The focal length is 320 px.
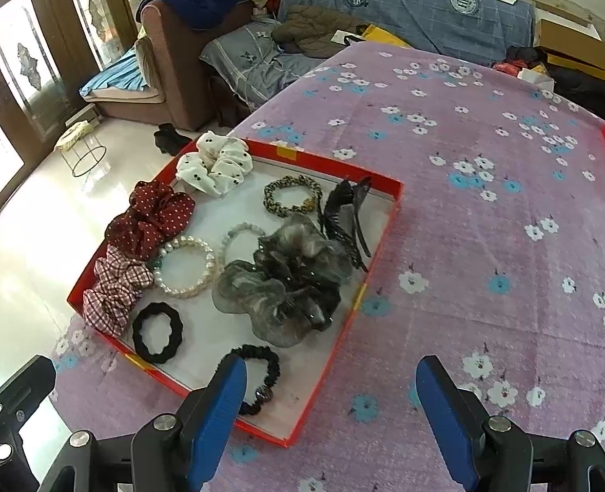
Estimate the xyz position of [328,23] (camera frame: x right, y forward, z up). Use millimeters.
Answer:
(107, 1415, 1230)

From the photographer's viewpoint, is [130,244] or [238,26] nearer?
[130,244]

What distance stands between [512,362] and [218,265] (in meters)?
0.283

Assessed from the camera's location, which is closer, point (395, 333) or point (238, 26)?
point (395, 333)

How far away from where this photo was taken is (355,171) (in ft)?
1.068

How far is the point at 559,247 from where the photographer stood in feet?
0.891

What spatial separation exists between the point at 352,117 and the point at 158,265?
331 millimetres

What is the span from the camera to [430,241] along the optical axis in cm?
29.5

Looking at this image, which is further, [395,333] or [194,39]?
[194,39]

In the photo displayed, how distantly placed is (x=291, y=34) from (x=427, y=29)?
28.21 inches

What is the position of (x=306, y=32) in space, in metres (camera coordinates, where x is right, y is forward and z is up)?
(-0.007, 1.444, 1.179)

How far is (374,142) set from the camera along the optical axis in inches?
15.53

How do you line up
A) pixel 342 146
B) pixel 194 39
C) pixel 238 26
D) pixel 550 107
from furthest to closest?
1. pixel 238 26
2. pixel 194 39
3. pixel 550 107
4. pixel 342 146

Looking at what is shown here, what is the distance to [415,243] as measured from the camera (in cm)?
29.6

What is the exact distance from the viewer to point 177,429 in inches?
2.72

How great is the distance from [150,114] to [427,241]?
226.5 centimetres

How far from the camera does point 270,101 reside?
19.00 inches

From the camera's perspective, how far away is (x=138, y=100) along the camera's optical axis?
5.975 ft

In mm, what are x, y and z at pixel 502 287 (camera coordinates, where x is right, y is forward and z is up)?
(190, 256, -37)

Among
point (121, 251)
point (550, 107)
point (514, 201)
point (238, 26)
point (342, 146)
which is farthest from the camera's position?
point (238, 26)

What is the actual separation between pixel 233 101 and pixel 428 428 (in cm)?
183.9

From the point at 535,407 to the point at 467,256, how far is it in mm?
161

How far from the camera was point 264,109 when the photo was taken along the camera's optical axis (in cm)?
46.5
